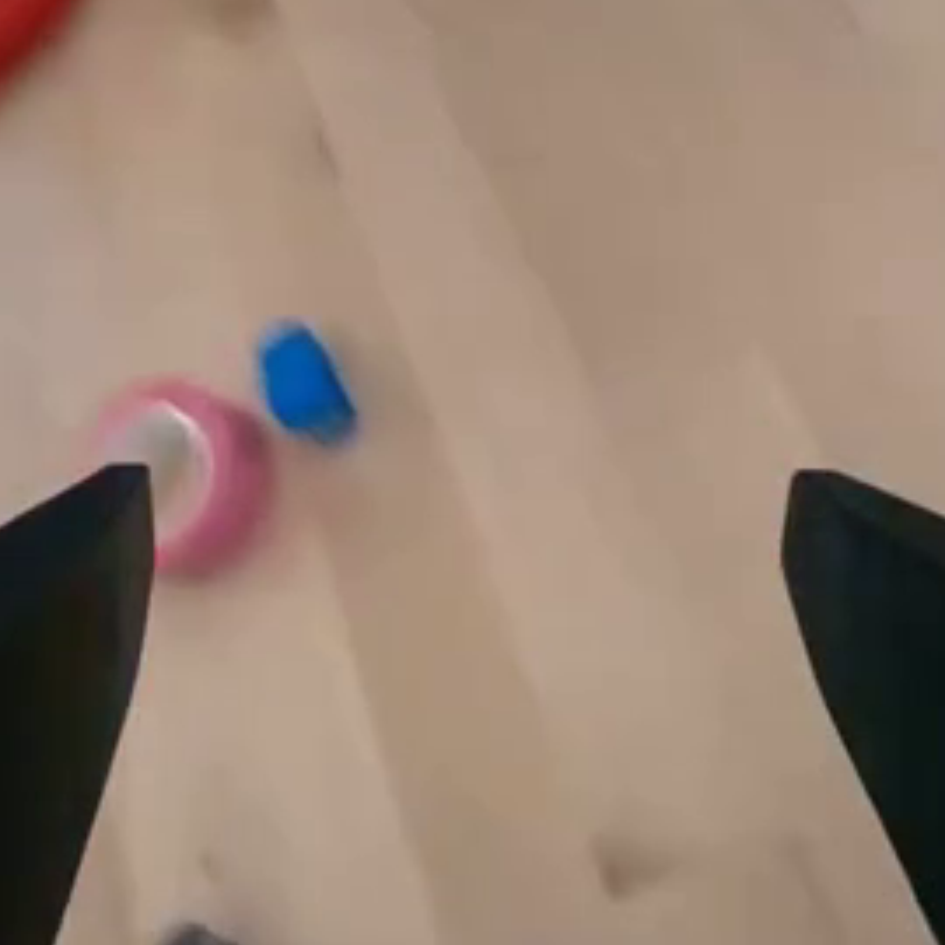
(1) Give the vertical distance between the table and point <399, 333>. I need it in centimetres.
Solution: 0cm
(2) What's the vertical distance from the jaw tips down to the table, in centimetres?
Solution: 20cm
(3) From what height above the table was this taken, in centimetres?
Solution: 30cm
